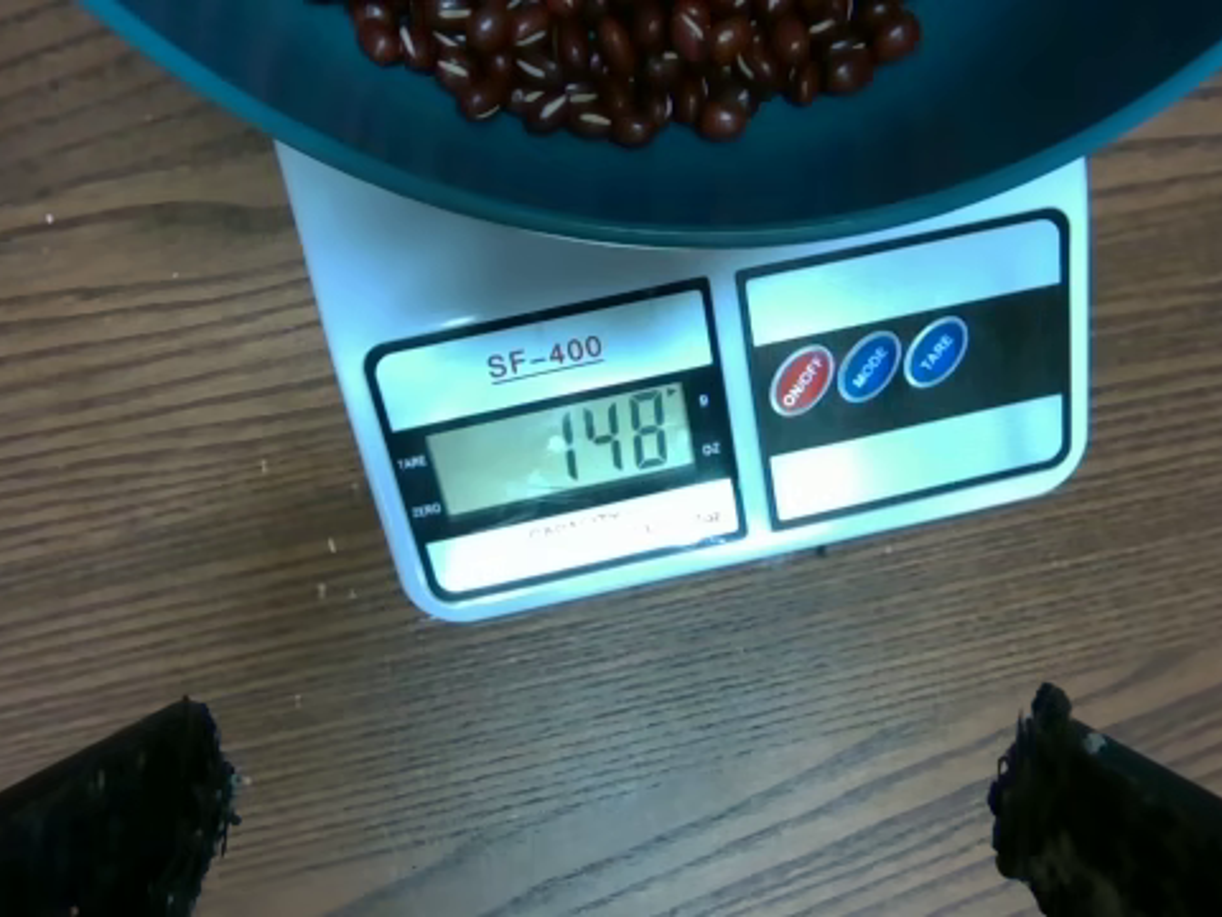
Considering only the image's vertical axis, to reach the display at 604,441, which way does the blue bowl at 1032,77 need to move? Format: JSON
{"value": "down"}
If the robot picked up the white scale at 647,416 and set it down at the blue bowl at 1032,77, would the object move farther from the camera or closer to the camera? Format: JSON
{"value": "closer"}
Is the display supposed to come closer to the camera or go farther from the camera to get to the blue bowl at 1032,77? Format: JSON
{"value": "closer"}
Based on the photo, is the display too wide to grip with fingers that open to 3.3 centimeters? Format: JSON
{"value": false}
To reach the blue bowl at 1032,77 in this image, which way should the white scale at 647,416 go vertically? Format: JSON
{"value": "up"}
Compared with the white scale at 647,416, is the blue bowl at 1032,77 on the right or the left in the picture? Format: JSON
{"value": "right"}
